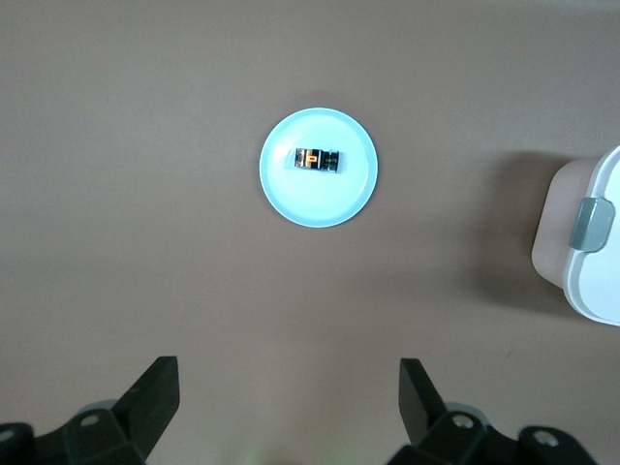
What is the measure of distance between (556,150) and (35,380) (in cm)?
99.5

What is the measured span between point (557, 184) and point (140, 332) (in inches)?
28.85

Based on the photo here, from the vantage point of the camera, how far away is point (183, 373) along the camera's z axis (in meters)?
0.68

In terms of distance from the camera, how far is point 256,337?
66.3 cm

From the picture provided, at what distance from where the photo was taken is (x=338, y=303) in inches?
25.45

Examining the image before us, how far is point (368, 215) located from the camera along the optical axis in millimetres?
620

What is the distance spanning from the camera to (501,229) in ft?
2.01

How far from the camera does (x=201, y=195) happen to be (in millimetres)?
626

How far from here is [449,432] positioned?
10.0 centimetres

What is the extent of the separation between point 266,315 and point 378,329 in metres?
0.20

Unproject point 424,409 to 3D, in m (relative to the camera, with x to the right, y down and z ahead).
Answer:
(0.035, 0.054, 0.117)

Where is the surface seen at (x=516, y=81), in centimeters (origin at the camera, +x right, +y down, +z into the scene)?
(31.5, -23.9, 57.6)

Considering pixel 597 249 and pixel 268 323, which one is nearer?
pixel 597 249

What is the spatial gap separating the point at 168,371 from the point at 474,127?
59.0 centimetres

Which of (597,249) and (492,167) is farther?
(492,167)

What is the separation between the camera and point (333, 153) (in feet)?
1.93

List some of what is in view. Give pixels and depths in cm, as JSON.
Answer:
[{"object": "switch", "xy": [319, 160], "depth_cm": 57.4}]

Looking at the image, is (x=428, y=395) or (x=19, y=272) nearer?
(x=428, y=395)
